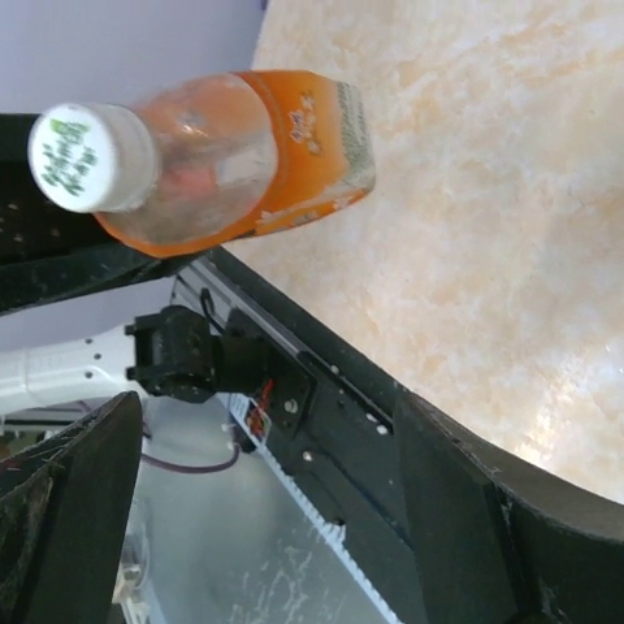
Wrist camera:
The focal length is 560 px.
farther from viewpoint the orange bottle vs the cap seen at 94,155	The orange bottle
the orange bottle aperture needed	57 mm
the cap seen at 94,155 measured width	36 mm
